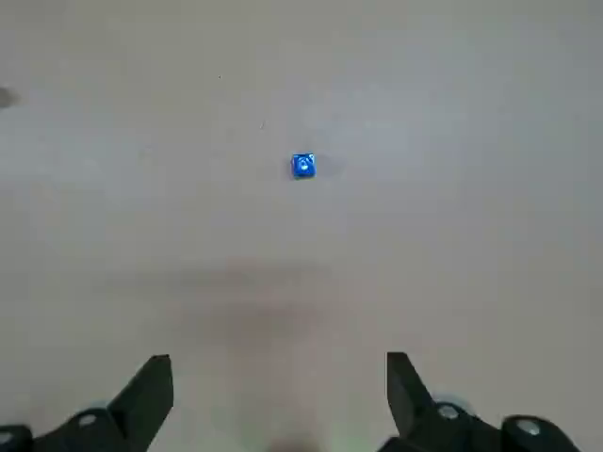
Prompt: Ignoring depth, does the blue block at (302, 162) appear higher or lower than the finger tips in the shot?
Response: higher

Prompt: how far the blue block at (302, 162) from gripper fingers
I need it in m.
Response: about 0.433 m

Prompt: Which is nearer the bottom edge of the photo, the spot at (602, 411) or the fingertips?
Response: the spot at (602, 411)

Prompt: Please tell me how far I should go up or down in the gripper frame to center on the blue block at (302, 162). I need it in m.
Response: up: 0.107 m

